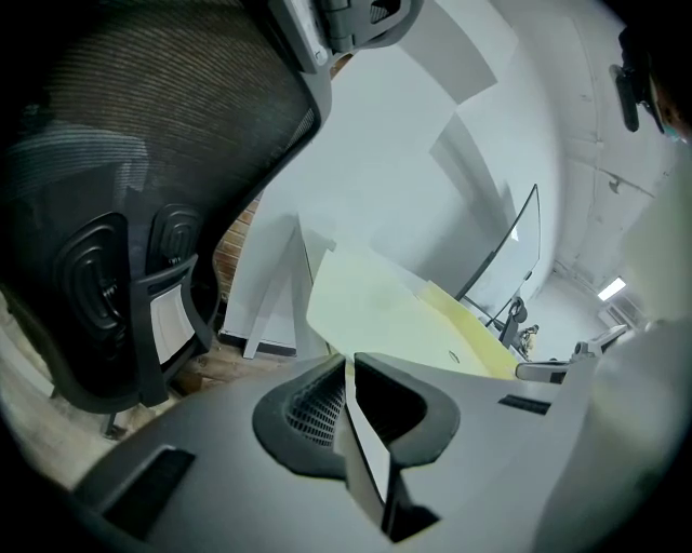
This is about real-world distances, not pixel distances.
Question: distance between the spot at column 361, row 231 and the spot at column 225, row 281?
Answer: 700 mm

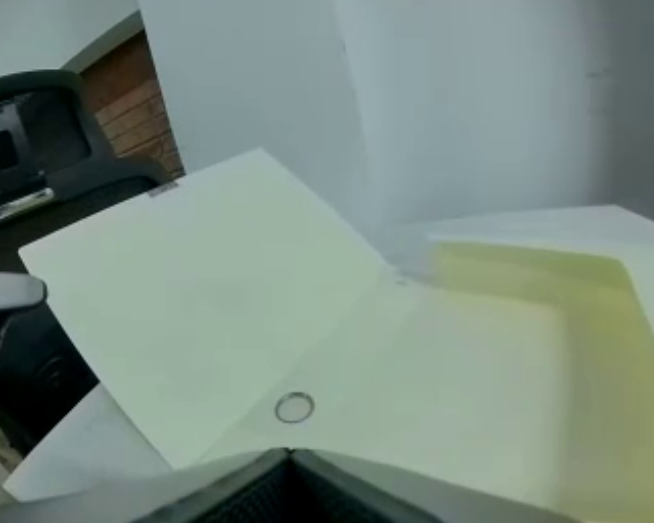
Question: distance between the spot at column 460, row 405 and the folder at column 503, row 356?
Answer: 62 mm

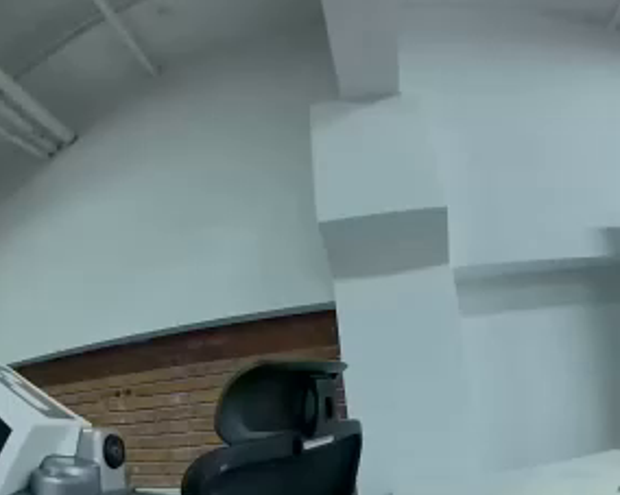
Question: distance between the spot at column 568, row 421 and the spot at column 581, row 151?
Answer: 1155 mm

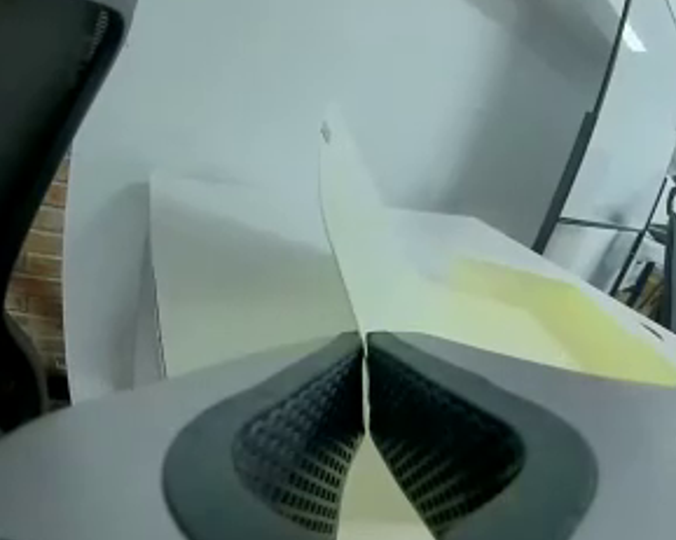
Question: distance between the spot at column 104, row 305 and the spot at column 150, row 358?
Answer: 123 mm

